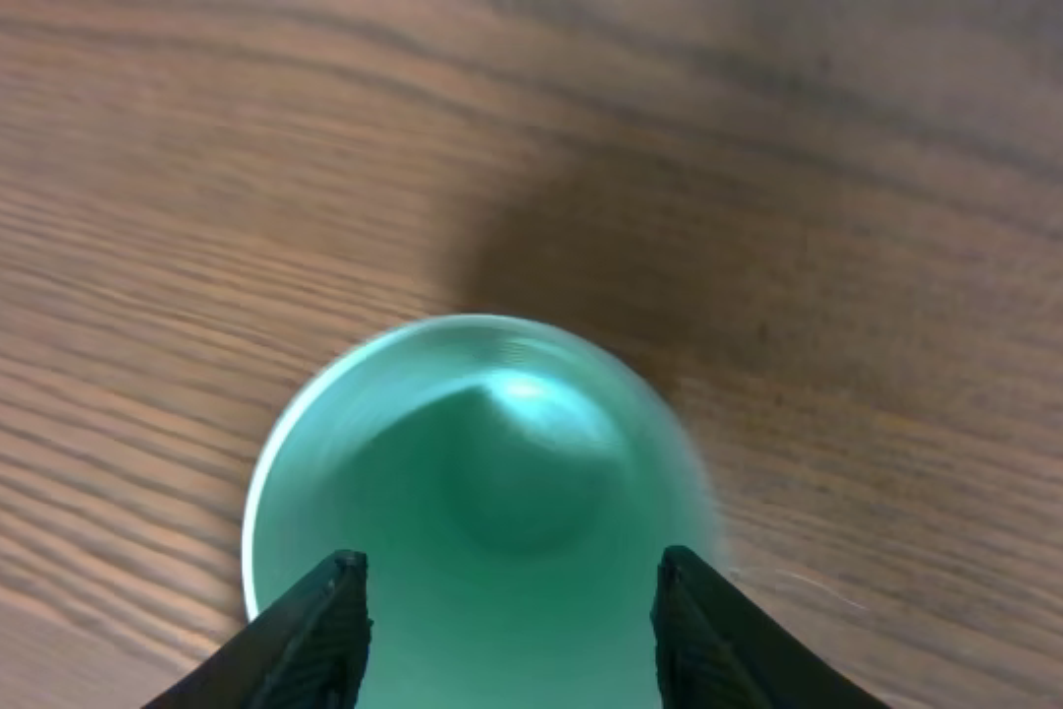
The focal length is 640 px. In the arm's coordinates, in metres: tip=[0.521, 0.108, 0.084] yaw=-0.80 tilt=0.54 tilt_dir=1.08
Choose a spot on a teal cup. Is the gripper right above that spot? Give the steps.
Teal cup: at (477, 455)
Where the gripper would land: (543, 497)
Gap right in the picture ~ -0.018 m
Gap up in the picture ~ 0.010 m
Picture right, in the arm's axes = (cos(yaw), sin(yaw)) = (cos(-0.80), sin(-0.80)) = (0.697, -0.717)
Picture up, in the arm's axes = (-sin(yaw), cos(yaw)) = (0.717, 0.697)
Move = gap right * picture right + gap up * picture up = -0.018 * (0.697, -0.717) + 0.010 * (0.717, 0.697) = (-0.005, 0.020) m
Goal = tip + move = (0.521, 0.108) + (-0.005, 0.020) = (0.516, 0.128) m
Length of the move = sqrt((-0.005)**2 + 0.020**2) = 0.021 m
Lined up (within 0.02 m)? 0.021 >= 0.02, so no
